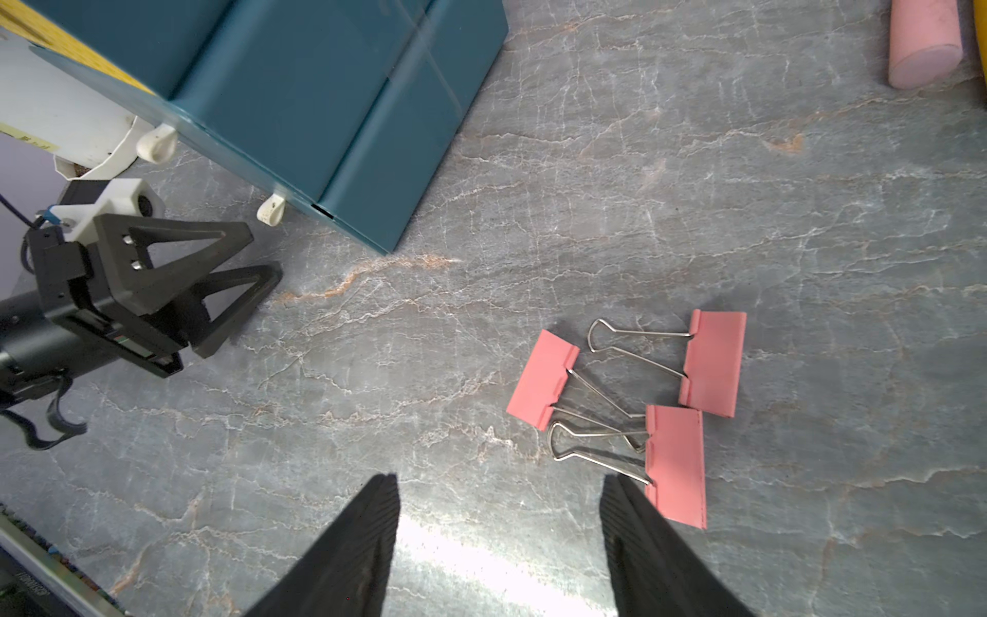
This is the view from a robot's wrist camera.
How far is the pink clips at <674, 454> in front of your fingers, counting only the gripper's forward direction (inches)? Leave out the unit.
2.5
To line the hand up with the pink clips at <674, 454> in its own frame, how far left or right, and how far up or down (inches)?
3.5 to the right and 2.2 down
